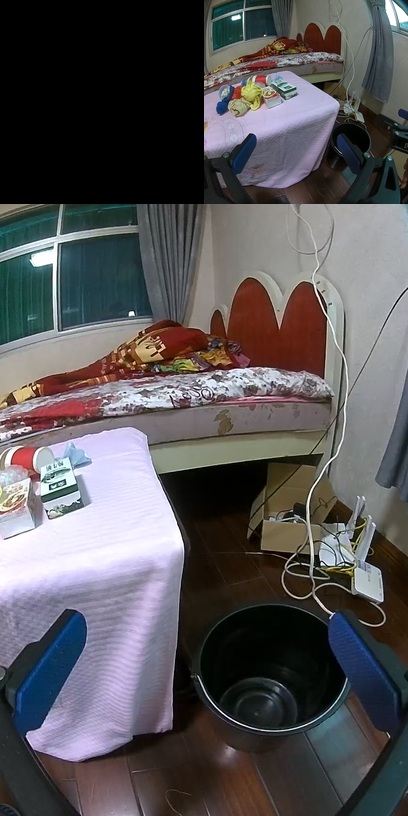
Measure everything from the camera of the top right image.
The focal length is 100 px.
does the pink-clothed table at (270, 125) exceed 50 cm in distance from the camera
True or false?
false

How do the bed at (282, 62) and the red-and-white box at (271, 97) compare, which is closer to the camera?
red-and-white box

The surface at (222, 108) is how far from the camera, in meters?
0.261

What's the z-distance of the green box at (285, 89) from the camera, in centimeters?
33.5

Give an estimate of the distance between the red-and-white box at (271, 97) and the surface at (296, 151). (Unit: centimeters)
20.7

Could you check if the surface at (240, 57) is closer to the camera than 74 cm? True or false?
false

